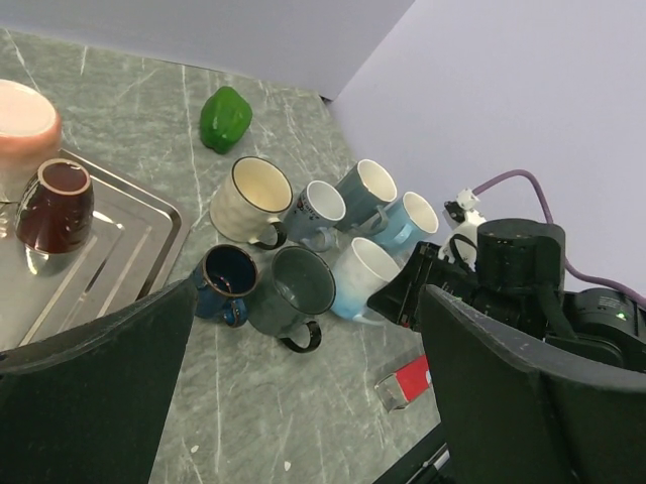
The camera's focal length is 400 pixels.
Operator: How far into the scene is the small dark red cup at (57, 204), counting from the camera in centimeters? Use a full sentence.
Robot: The camera is 35.3 cm from the small dark red cup at (57, 204).
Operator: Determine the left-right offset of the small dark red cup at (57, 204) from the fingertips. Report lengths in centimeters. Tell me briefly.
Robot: Probably 23.6 cm to the left.
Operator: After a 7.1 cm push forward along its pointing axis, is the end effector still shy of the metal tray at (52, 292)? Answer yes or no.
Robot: yes
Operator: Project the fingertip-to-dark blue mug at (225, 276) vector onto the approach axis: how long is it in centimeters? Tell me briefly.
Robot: 18.5 cm or so.
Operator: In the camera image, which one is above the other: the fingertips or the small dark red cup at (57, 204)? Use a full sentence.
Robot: The small dark red cup at (57, 204) appears above the fingertips in the camera image.
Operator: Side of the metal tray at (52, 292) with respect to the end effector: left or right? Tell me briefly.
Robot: Should be left.
